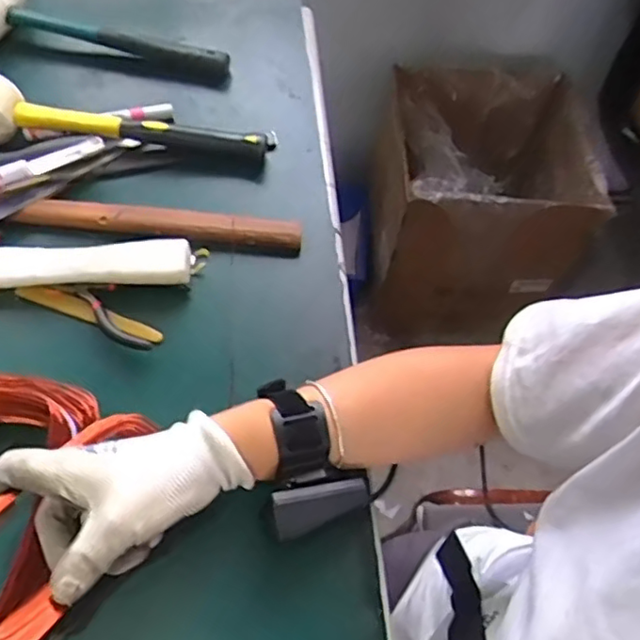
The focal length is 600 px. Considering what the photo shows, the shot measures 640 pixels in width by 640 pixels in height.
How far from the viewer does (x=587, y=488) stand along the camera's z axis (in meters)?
0.327

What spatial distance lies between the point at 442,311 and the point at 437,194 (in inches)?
14.81

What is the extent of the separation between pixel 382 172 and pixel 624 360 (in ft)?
3.548

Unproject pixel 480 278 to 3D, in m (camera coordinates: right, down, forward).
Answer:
(0.332, -0.087, 1.243)

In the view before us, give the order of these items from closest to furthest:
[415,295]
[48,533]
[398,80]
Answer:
[48,533] < [398,80] < [415,295]

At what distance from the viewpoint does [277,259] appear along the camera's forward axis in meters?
0.544

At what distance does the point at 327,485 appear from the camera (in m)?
0.398

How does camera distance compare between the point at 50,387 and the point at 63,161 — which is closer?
the point at 50,387

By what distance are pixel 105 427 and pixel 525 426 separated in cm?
28.5

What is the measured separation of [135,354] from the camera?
1.571 feet

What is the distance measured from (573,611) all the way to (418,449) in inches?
6.53

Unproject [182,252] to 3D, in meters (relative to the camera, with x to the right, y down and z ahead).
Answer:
(-0.114, -0.055, 0.495)

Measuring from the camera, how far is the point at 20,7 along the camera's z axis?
0.664 m

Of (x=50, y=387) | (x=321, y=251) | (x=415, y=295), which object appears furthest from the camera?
(x=415, y=295)

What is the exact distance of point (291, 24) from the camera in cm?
71.1

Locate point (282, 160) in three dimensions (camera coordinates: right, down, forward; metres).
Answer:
(-0.038, -0.163, 0.615)

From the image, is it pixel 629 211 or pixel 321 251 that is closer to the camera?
pixel 321 251

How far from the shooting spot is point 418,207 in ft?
3.451

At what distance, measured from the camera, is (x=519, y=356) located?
1.331 ft

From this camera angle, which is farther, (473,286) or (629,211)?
(473,286)

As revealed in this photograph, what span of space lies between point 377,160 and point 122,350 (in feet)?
3.216

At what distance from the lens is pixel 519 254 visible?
1170 mm

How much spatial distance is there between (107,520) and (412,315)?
109.0 centimetres
